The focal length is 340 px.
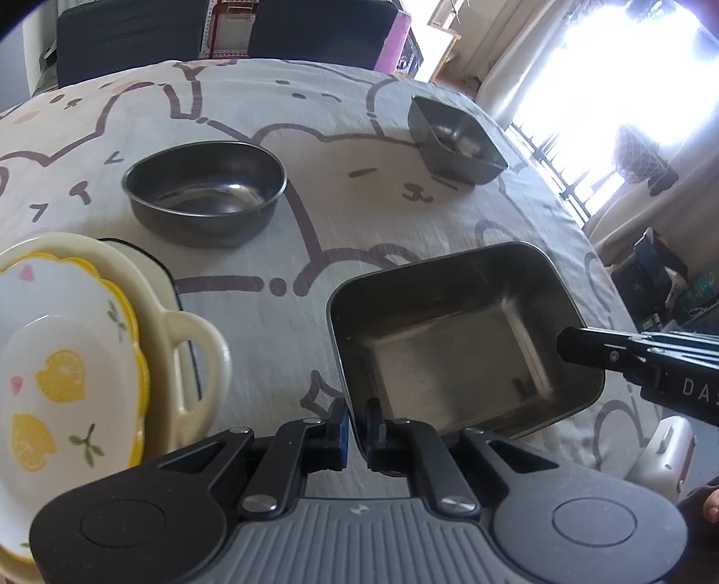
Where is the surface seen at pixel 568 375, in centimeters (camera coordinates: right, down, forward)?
(11.6, 2.6, 15.8)

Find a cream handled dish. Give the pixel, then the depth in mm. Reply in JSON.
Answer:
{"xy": [179, 341], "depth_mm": 127}

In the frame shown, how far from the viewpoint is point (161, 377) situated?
0.391 feet

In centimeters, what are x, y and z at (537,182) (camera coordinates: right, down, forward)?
(29.2, -23.6, 45.2)

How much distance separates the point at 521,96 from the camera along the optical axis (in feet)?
6.451

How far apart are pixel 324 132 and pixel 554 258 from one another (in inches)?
12.26

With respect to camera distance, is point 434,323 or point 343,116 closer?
point 434,323

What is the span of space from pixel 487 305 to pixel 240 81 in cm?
41.0

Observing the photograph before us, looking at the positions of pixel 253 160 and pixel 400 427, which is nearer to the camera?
pixel 400 427

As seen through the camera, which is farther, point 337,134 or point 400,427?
point 337,134

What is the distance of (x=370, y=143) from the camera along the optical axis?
13.26 inches

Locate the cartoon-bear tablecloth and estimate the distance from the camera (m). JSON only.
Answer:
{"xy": [278, 108], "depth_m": 0.323}

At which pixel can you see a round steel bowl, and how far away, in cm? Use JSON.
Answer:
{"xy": [205, 191], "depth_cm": 22.4}

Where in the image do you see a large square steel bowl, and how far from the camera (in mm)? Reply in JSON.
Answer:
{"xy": [454, 341], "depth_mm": 186}

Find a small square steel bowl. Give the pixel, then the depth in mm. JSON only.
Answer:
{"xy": [456, 139], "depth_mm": 404}

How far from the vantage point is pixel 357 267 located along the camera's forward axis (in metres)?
0.250

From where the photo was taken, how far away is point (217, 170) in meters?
0.219

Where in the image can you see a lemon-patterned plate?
(59, 373)

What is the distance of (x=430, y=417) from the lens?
0.176m

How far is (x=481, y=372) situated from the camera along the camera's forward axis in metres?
0.183

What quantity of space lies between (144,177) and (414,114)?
1.041 ft

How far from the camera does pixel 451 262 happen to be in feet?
0.548

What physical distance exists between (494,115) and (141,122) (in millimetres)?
2694
